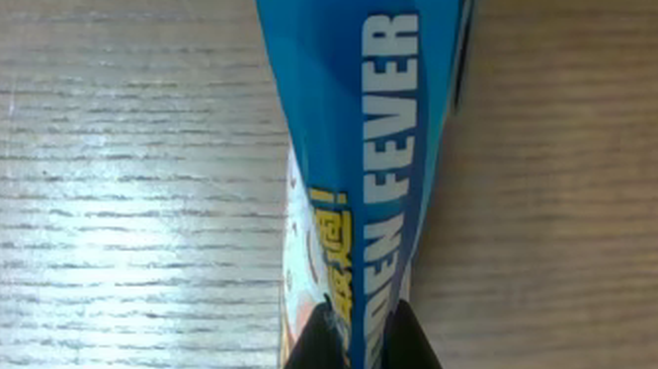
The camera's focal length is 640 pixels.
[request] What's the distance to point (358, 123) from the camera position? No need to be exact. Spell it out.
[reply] Six centimetres.
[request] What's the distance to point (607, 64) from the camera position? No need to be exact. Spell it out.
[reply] Seventeen centimetres.
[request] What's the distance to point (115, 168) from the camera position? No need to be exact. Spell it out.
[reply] Eighteen centimetres.
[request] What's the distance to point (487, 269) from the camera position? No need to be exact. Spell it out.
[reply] Nineteen centimetres.
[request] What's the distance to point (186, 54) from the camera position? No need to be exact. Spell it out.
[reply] Seventeen centimetres.
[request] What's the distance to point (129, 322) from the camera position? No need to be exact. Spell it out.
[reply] Twenty centimetres.
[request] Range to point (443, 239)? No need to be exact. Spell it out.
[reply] Eighteen centimetres.
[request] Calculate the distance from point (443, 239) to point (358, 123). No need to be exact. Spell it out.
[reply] Thirteen centimetres.
